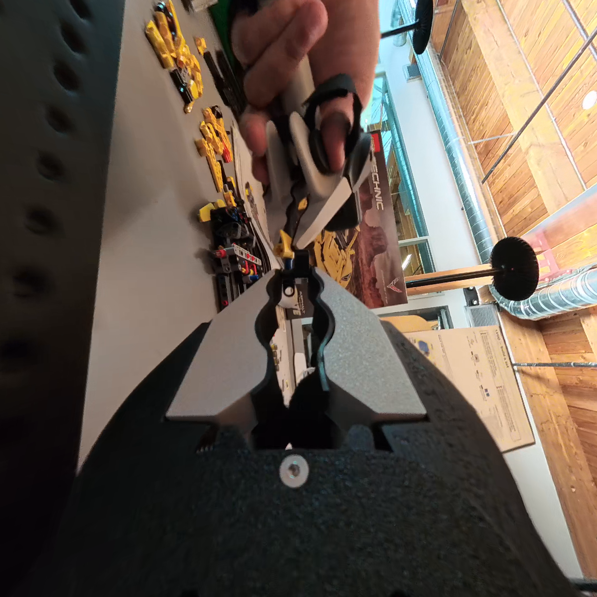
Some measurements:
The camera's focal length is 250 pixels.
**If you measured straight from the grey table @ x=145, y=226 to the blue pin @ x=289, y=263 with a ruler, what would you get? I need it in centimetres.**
9.9 cm.

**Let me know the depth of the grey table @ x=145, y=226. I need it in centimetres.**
16.2 cm.

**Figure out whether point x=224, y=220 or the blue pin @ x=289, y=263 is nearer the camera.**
The blue pin @ x=289, y=263.

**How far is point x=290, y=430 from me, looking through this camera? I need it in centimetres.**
19.5 cm.

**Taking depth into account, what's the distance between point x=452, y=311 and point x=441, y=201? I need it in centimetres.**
181.9 cm.

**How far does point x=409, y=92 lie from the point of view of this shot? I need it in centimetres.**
469.5 cm.

